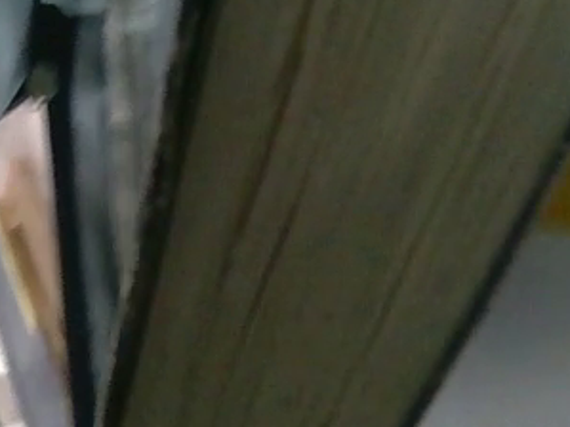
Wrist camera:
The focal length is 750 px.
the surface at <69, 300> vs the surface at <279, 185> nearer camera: The surface at <279, 185>
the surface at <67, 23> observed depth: 23.9 centimeters
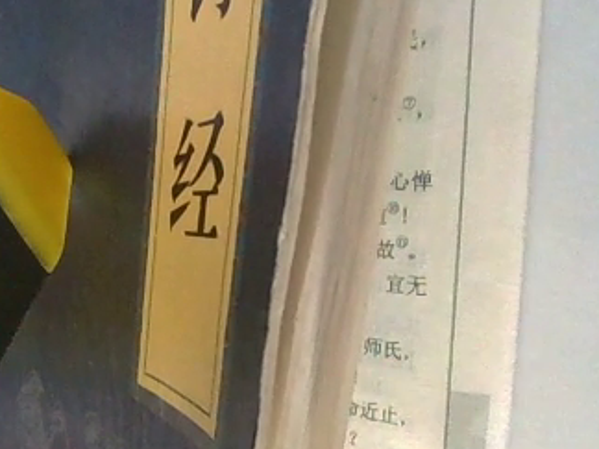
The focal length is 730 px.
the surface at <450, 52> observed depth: 12.5 centimeters
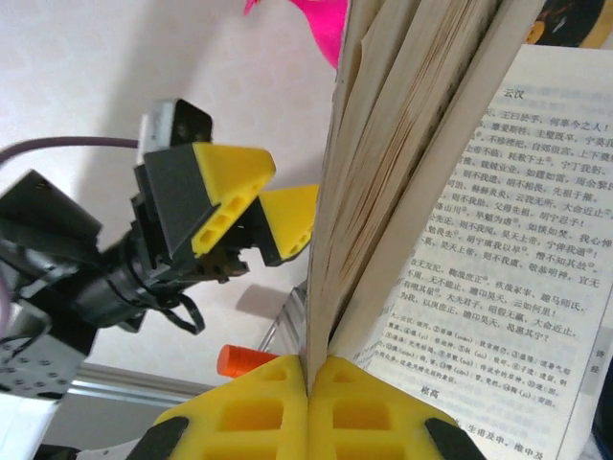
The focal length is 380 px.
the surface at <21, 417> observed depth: 28.2 centimeters
